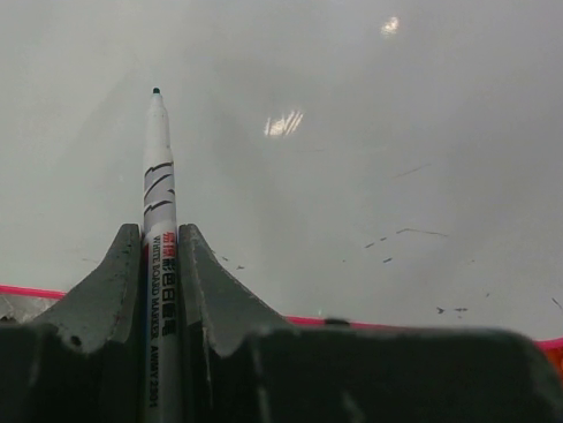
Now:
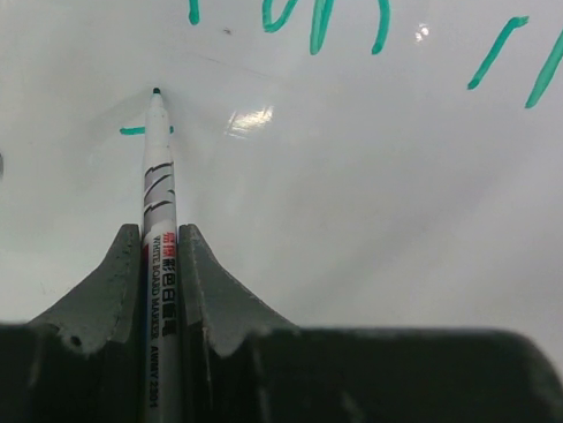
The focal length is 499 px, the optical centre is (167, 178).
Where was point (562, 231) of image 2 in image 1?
[363, 6]
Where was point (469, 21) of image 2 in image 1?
out of view
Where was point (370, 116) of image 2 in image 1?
out of view
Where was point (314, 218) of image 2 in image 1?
[130, 54]
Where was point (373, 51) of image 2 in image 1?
out of view
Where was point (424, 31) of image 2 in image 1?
out of view
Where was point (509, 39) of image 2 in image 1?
out of view
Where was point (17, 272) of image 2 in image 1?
out of view
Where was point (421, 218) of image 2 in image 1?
[224, 27]
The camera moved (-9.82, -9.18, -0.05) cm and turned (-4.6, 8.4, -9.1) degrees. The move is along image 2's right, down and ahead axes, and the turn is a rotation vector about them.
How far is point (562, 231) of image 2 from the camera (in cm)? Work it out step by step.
Same point in image 1: (363, 6)
Lens distortion: small
With the camera's turn undone = (363, 6) rotated by (4.6, -8.4, 9.1) degrees = (314, -3)
Parallax in x = 314 - 562 = -248 px
Pixels from centre = 314 - 167 = 147 px
Depth = (focal length × move right - pixels from centre × move ahead) / parallax = (499 × (-9.82) - 147 × (-0.05)) / (-248) = (-4900.18 - (-7.35)) / (-248) = -4892.83 / (-248) = 19.7 cm
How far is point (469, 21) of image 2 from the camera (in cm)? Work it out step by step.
Same point in image 1: out of view, so can't triangulate
Estimated depth ≈ 15.5 cm
